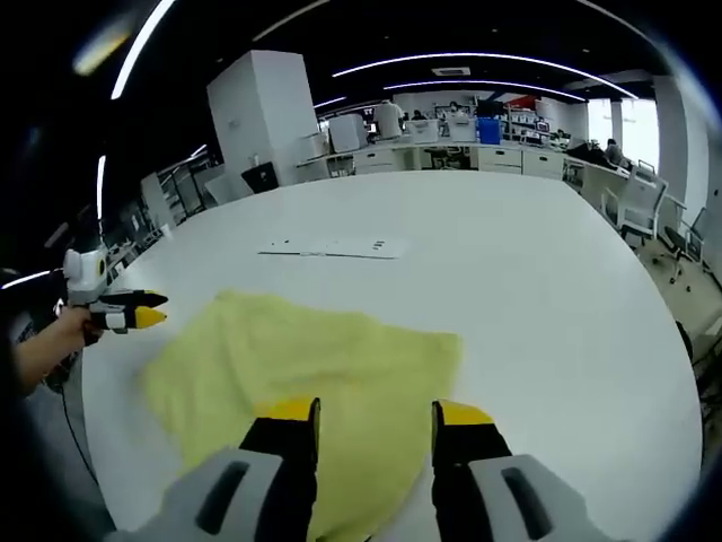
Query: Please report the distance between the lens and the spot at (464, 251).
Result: 316 mm.
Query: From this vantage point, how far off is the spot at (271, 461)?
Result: 54 mm.
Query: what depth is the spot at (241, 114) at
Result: 1957 mm.
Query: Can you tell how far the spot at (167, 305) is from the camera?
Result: 366 mm.
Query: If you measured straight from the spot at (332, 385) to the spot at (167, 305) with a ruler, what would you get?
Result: 443 mm.
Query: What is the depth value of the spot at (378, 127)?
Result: 3652 mm.
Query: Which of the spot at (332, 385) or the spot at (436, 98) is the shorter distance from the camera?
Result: The spot at (332, 385).
